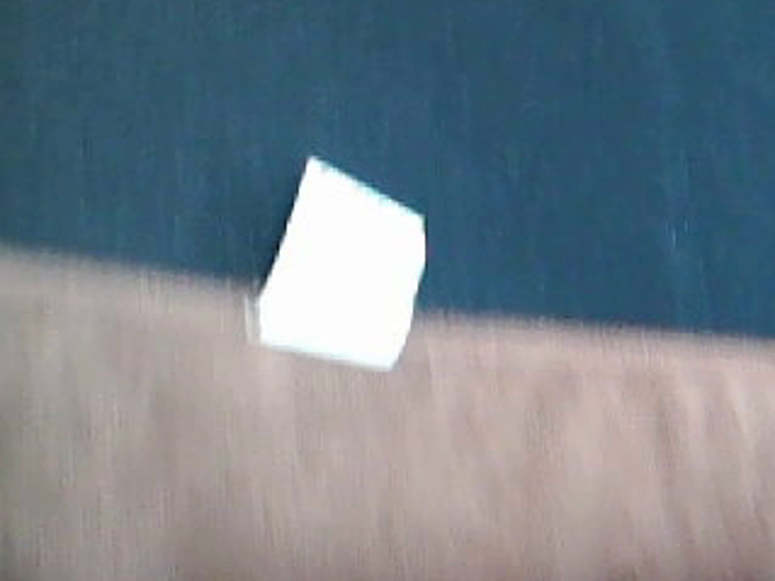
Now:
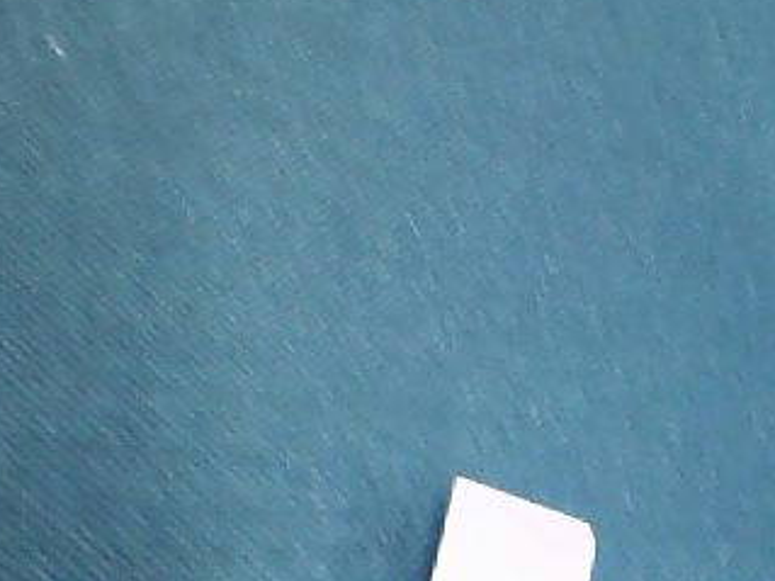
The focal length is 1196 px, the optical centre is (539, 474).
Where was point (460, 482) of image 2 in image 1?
[312, 162]
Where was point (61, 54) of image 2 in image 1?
out of view
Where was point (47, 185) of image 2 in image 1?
out of view
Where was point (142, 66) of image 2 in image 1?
out of view
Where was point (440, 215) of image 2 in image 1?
out of view
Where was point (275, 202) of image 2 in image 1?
out of view
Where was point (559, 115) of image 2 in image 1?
out of view
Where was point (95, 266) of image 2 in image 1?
out of view
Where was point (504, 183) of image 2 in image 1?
out of view
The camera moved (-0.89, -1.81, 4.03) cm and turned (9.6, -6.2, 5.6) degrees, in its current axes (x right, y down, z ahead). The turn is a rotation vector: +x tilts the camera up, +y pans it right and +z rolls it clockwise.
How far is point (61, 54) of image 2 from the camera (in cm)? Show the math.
Same point in image 1: out of view, so can't triangulate
Depth ≈ 21.7 cm
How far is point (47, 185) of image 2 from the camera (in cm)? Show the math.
Same point in image 1: out of view, so can't triangulate
Depth ≈ 20.4 cm
